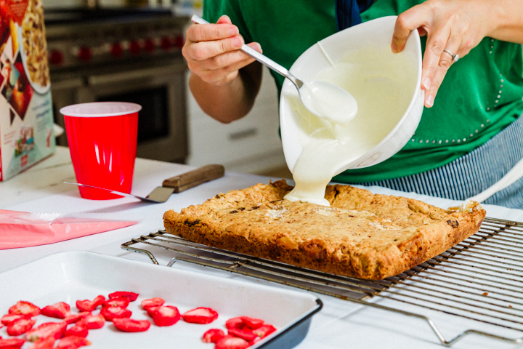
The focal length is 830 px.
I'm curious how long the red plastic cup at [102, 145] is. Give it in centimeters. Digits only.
11.5
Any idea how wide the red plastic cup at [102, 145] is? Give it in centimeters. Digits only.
7.9
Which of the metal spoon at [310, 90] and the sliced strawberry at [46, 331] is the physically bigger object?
metal spoon
